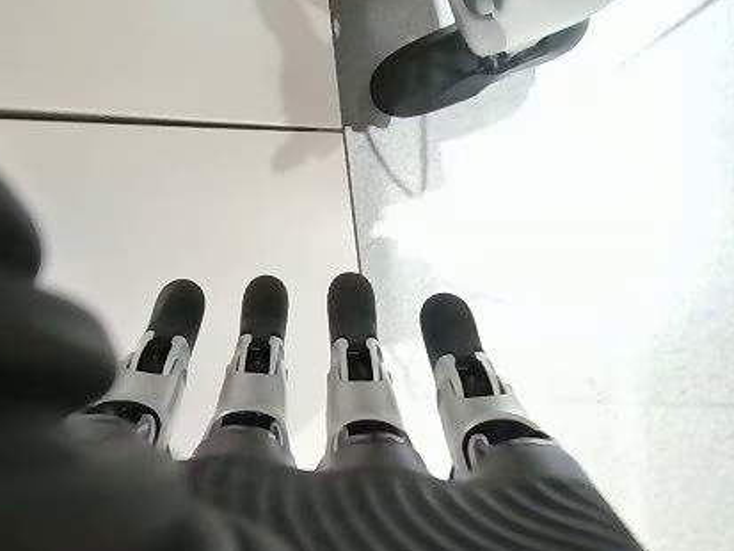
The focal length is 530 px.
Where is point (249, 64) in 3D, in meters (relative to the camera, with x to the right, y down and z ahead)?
(-0.066, -0.119, 0.297)

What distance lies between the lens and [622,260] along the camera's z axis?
1.761ft

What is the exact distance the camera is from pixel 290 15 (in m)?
0.362

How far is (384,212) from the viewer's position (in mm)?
568

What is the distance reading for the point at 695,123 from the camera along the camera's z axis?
49.8 cm

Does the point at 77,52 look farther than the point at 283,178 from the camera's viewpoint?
No

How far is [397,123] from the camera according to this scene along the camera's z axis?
1.798ft

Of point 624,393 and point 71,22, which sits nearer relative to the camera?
point 71,22

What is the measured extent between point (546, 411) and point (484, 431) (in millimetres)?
537

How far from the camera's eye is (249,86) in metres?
0.297

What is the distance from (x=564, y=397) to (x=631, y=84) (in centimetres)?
29.6

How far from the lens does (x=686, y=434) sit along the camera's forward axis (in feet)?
1.812

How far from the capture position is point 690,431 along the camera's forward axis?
0.550 m

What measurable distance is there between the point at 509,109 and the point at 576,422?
319 mm

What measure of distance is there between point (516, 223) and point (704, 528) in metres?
0.349

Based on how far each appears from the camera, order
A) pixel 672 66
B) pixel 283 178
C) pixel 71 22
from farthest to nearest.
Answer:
pixel 672 66
pixel 283 178
pixel 71 22

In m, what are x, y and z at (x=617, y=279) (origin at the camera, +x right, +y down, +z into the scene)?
(0.227, 0.006, 0.541)

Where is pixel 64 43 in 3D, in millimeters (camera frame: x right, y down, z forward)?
(-106, -82, 175)

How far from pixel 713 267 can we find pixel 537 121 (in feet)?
0.643

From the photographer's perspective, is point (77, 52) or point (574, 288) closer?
point (77, 52)

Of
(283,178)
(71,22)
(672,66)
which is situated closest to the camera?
(71,22)

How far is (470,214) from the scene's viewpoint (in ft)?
1.826

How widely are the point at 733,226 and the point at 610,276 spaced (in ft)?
0.316
